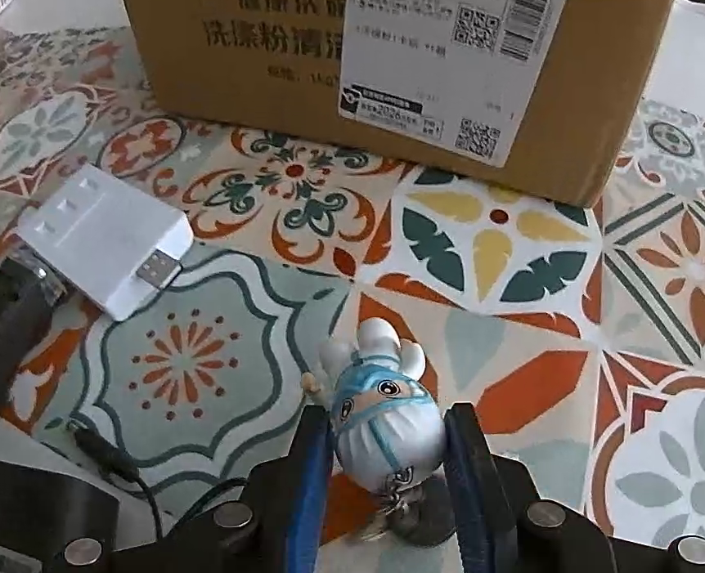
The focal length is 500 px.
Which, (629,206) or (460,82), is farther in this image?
(629,206)

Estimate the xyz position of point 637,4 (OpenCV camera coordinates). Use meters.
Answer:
(0.088, -0.090, 0.123)

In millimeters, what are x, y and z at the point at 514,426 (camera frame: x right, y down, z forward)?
(51, 44, 150)

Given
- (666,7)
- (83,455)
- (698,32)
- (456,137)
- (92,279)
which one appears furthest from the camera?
(698,32)

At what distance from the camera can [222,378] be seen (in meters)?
0.17

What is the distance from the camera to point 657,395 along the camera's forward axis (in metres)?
0.15

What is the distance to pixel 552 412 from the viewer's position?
15.2 centimetres

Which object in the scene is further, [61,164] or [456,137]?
[61,164]

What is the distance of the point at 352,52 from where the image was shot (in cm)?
18.4

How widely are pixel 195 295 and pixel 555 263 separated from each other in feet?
0.46

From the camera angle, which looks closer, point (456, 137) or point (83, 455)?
point (83, 455)

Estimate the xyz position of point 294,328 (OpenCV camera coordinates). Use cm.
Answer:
(-2.0, 1.5, 17.5)

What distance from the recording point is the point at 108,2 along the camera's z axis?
40.7cm

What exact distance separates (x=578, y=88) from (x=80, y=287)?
0.20 meters

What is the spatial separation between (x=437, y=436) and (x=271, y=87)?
174mm

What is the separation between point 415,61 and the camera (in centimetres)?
17.7

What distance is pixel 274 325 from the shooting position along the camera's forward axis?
0.18 metres

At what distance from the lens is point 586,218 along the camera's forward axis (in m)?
0.20

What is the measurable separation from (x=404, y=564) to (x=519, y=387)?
68 millimetres

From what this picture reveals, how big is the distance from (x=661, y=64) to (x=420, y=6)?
10.01 inches

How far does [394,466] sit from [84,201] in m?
0.17

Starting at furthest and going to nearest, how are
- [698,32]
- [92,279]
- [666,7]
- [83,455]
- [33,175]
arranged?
[698,32]
[33,175]
[92,279]
[83,455]
[666,7]

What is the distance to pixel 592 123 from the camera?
0.544 feet
